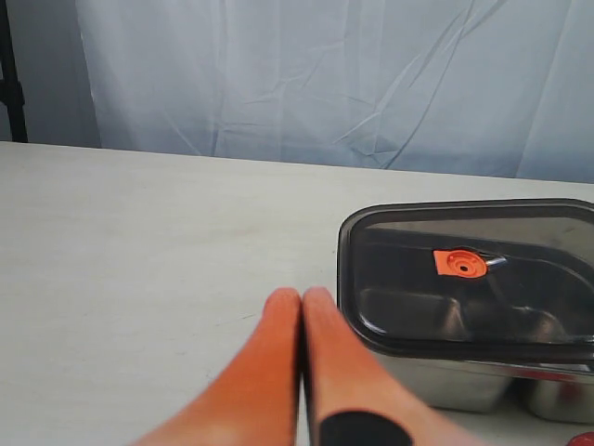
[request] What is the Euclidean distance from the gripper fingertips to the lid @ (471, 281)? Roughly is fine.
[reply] Distance is 10 in.
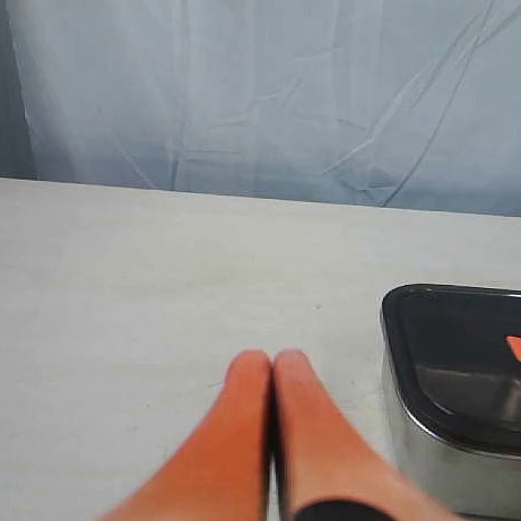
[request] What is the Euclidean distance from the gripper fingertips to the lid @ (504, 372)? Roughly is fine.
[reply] Distance is 10 in.
